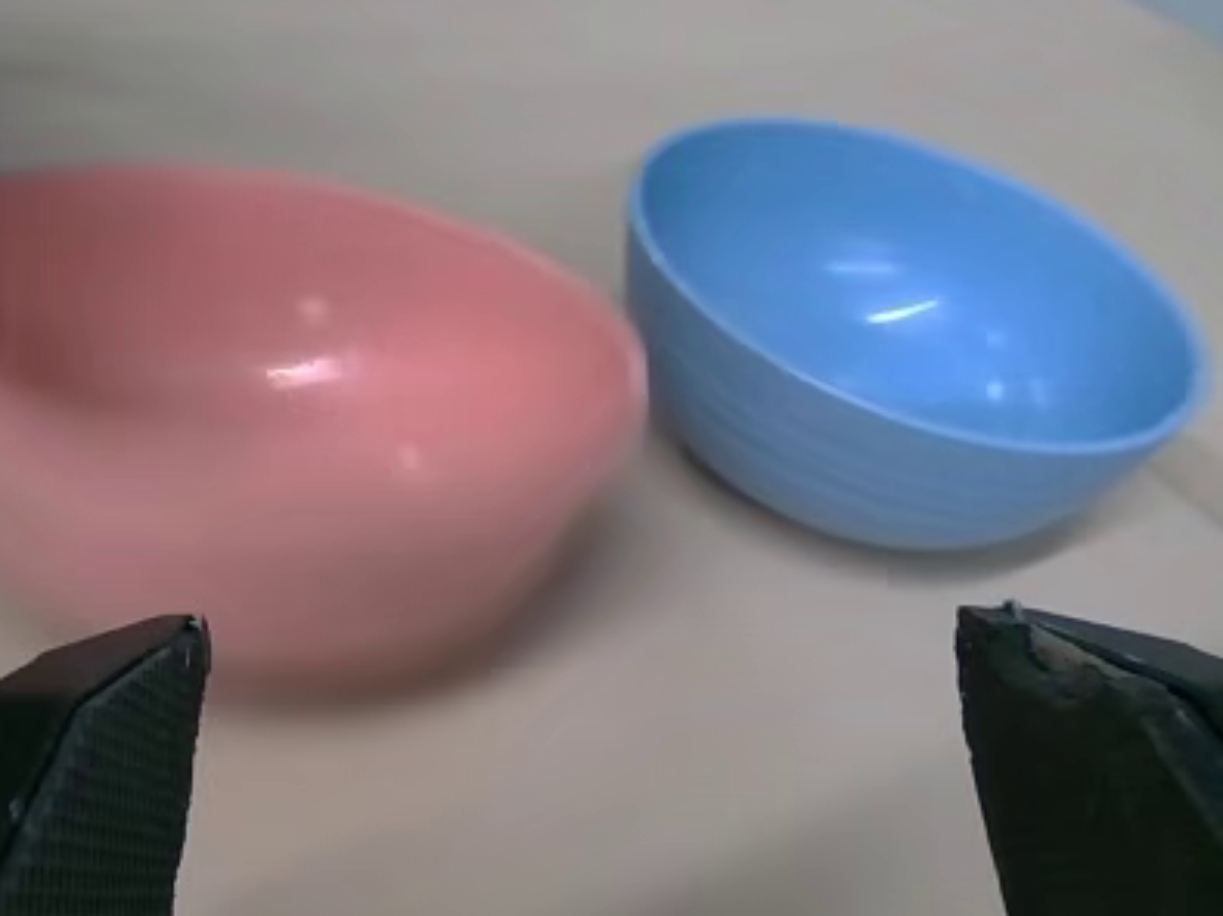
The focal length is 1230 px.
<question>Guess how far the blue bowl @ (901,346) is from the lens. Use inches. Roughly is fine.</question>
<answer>13 in</answer>
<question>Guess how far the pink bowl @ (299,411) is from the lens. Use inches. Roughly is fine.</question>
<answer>10 in</answer>
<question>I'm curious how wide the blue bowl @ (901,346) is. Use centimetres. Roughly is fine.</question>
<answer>11 cm</answer>
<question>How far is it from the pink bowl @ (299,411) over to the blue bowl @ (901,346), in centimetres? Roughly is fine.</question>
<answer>16 cm</answer>
